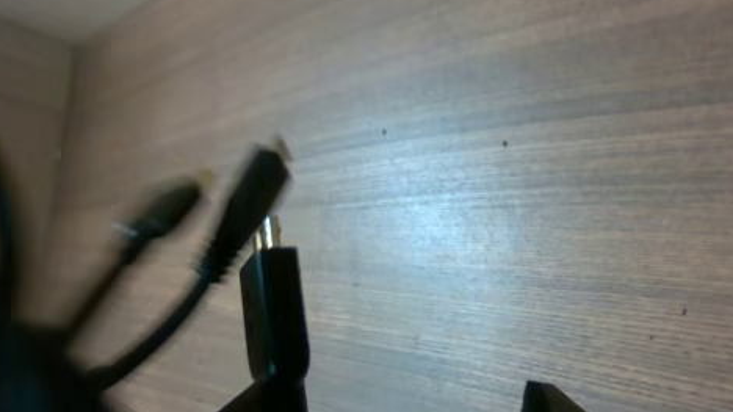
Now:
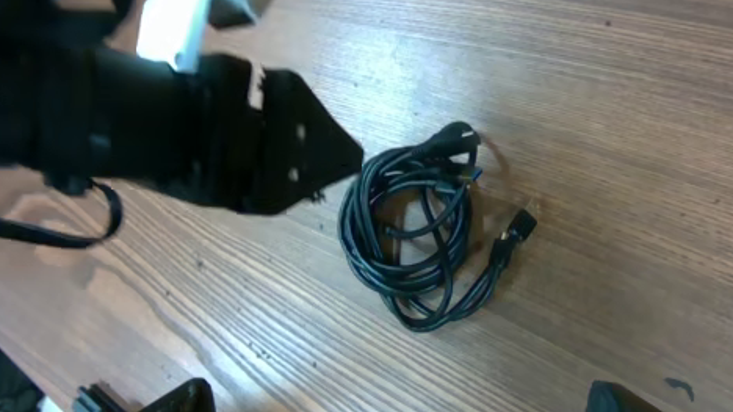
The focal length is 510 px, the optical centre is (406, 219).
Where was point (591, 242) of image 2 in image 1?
[563, 391]
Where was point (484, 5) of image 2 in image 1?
[389, 159]
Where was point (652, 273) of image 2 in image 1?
out of view
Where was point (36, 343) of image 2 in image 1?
out of view
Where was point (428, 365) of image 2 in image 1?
out of view
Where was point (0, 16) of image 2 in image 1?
moved
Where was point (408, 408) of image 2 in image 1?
out of view
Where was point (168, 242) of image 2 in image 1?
out of view
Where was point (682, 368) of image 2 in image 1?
out of view
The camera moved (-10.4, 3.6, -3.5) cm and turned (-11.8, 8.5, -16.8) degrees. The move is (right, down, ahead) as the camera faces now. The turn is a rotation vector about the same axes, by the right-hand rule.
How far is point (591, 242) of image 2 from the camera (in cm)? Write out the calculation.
Same point in image 1: (563, 391)
Lens distortion: small
Without the rotation = (563, 391) rotated by (11.8, -8.5, 16.8) degrees = (441, 302)
Parallax in x = 441 - 591 = -150 px
Pixels from centre = 441 - 406 = 35 px
Depth = (focal length × move right - pixels from centre × move ahead) / parallax = (510 × (-10.4) - 35 × (-3.5)) / (-150) = (-5304 - (-122.5)) / (-150) = -5181.5 / (-150) = 34.5 cm
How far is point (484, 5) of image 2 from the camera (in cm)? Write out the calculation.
Same point in image 1: (389, 159)
Lens distortion: small
Without the rotation = (389, 159) rotated by (11.8, -8.5, 16.8) degrees = (346, 34)
Parallax in x = 346 - 484 = -138 px
Pixels from centre = 346 - 406 = -60 px
Depth = (focal length × move right - pixels from centre × move ahead) / parallax = (510 × (-10.4) - (-60) × (-3.5)) / (-138) = (-5304 - 210) / (-138) = -5514 / (-138) = 40.0 cm
